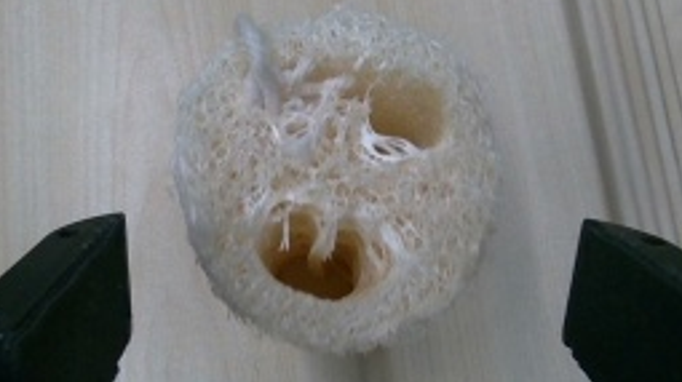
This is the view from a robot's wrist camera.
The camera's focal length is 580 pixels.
the sponge at pixel (338, 172) width, estimated (cm) = 6
